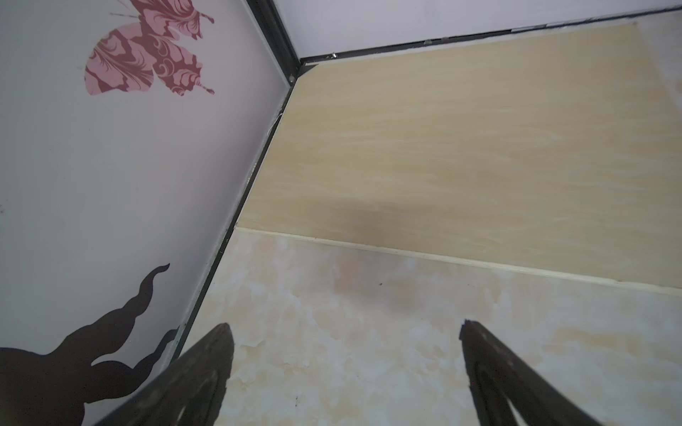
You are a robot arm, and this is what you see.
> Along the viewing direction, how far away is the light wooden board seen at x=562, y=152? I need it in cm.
From the viewpoint of this photo, the light wooden board seen at x=562, y=152 is 23.8 cm away.
